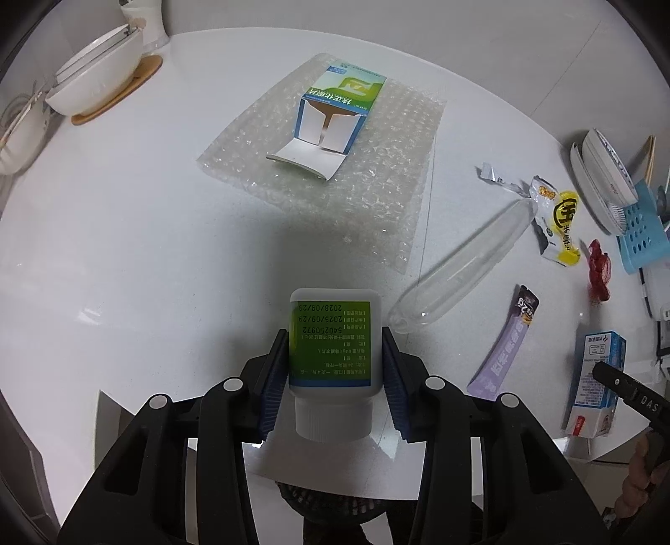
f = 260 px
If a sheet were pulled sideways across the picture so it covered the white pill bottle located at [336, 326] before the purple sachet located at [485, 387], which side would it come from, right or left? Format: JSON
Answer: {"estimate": "left"}
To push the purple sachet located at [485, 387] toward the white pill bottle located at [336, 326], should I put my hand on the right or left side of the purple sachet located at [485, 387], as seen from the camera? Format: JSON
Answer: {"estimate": "right"}
